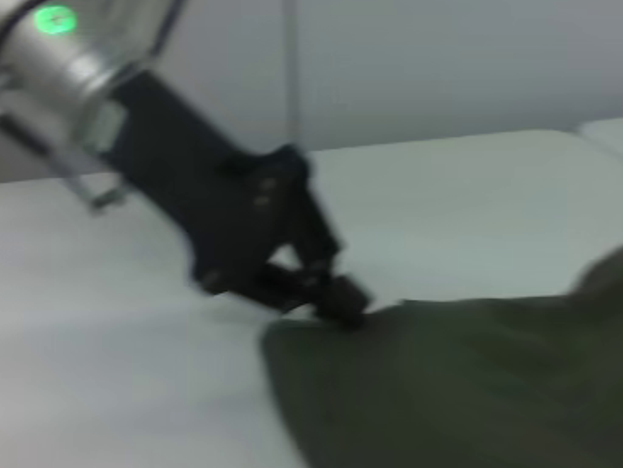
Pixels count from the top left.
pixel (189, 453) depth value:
41.5 cm
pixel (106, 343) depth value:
49.9 cm
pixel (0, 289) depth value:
55.4 cm
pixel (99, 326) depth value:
51.6 cm
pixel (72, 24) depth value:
43.6 cm
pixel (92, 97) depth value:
43.1 cm
